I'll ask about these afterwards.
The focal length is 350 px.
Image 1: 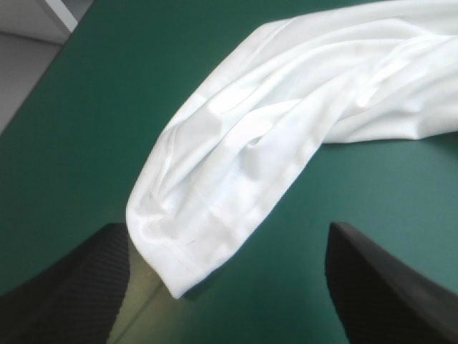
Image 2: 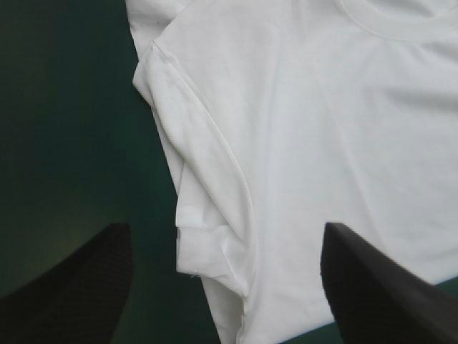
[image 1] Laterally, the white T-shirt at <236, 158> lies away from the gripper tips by 0.6 centimetres to the right.
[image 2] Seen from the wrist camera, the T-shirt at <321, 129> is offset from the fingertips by 8.8 centimetres to the right.
